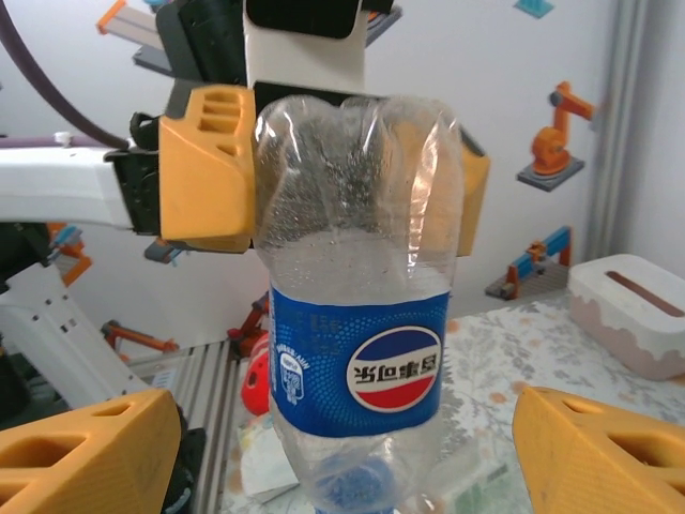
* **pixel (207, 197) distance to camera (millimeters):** 107
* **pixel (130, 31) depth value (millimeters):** 571
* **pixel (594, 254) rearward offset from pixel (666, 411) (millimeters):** 298
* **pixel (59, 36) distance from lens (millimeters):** 564
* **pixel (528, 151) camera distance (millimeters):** 727
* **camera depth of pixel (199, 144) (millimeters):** 107
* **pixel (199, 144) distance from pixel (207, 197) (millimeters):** 14
